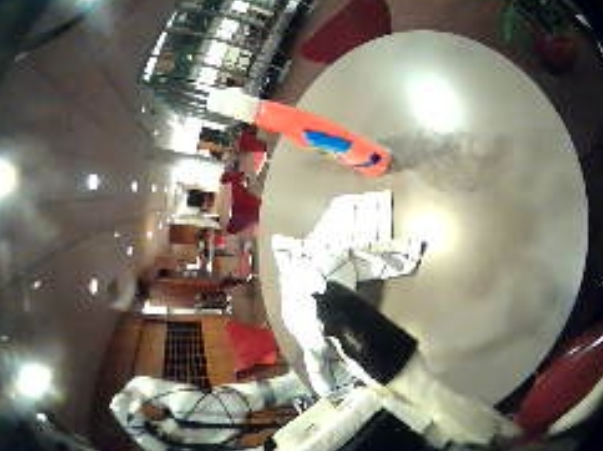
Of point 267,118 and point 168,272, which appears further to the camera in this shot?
point 168,272

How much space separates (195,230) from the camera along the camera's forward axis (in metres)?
5.879

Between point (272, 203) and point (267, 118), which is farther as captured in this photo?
point (272, 203)

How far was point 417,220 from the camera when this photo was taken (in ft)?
0.802

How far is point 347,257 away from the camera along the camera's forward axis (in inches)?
10.65

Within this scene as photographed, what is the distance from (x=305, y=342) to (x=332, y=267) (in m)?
0.136

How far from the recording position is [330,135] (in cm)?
22.4

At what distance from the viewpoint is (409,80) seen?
0.827 feet

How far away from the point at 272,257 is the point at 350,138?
0.549 m

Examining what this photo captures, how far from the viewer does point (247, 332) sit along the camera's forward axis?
4.383 feet

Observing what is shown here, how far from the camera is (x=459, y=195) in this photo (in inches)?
7.55

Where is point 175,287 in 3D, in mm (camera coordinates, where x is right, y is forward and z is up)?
(-3682, 4766, -1801)

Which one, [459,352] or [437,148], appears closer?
[459,352]

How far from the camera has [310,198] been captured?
506mm

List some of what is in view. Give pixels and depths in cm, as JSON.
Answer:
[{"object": "round grey table", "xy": [477, 195], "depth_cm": 17.1}, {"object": "crumpled white cloth", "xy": [335, 267], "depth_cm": 26.8}, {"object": "orange spray bottle", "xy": [320, 135], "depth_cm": 22.1}]

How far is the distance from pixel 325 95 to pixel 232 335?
1542mm

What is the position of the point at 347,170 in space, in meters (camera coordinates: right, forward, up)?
(0.097, 0.387, 0.117)

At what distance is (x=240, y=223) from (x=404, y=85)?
157.1 centimetres
